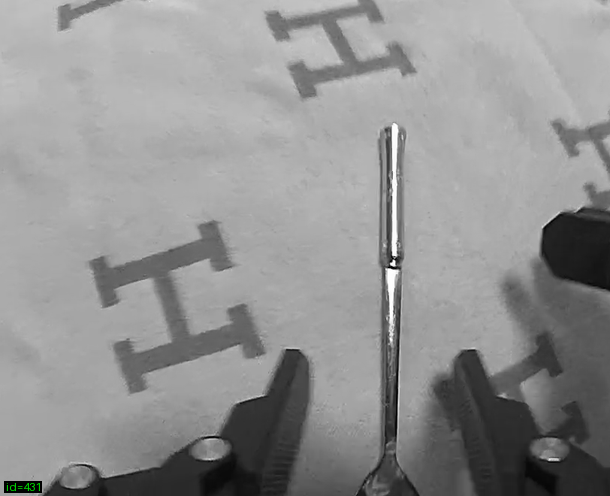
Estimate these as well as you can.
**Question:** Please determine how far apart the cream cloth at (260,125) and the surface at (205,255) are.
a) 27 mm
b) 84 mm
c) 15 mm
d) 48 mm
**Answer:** d)

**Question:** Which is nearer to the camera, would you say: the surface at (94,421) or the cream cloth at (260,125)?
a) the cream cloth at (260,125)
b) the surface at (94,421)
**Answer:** b)

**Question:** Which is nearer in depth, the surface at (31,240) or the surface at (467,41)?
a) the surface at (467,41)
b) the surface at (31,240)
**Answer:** b)

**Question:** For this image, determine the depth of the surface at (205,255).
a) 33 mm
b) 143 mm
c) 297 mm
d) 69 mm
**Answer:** b)

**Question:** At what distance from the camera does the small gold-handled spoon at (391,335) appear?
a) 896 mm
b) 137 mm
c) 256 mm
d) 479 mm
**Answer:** b)

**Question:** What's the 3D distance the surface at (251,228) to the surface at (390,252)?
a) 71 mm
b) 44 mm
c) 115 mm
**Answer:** b)

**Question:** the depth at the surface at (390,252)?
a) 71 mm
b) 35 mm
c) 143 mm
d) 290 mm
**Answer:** c)

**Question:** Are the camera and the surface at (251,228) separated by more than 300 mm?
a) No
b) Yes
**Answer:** a)

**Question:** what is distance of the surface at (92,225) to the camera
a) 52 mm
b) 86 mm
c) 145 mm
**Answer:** c)

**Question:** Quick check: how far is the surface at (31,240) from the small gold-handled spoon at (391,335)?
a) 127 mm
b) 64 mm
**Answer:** a)

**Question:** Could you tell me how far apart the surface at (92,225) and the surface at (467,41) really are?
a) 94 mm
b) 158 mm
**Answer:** b)

